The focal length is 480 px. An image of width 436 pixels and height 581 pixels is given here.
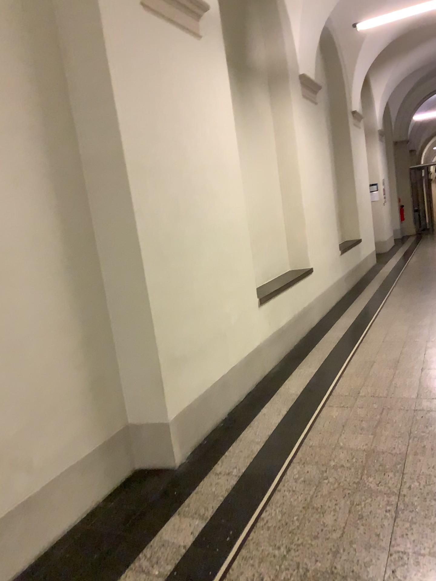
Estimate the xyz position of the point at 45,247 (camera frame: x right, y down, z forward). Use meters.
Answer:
(-0.87, -0.19, 2.46)

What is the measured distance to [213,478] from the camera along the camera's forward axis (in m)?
2.71

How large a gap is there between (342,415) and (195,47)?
283 centimetres

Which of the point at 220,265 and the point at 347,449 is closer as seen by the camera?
the point at 347,449

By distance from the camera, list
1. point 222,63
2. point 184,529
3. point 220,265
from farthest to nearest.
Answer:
1. point 222,63
2. point 220,265
3. point 184,529

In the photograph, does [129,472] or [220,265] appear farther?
[220,265]

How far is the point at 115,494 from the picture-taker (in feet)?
8.90

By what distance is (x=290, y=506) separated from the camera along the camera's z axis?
236 centimetres

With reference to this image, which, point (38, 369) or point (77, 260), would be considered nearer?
point (38, 369)

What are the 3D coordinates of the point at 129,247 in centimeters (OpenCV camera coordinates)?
(-51, -21, 280)

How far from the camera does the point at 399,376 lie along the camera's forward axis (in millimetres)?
3787

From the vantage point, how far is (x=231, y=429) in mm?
3326

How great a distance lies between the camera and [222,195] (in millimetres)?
3828

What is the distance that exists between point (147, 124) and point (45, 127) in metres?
0.64

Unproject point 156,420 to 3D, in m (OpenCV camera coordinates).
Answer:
(-0.37, 0.82, 2.93)

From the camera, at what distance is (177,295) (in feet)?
10.3

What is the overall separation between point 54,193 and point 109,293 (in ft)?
2.15

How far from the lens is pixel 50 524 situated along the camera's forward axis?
2.37 meters

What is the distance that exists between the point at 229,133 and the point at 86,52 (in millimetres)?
1595

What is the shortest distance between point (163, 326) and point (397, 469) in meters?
1.53

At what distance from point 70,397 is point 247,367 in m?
1.80

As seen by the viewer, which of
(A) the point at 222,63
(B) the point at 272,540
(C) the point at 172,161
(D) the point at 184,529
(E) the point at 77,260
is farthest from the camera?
(A) the point at 222,63

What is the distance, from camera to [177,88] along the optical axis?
128 inches
